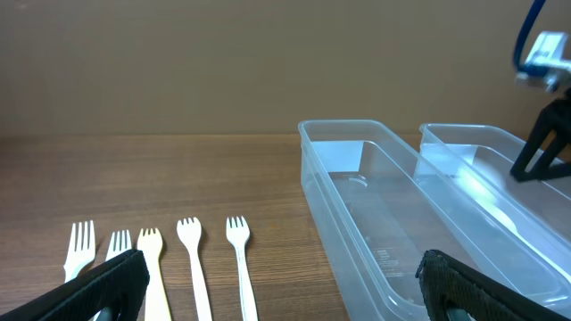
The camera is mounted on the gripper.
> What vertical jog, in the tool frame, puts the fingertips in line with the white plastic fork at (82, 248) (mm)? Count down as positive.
162
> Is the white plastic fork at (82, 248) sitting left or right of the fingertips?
left
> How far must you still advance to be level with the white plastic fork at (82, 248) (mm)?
179
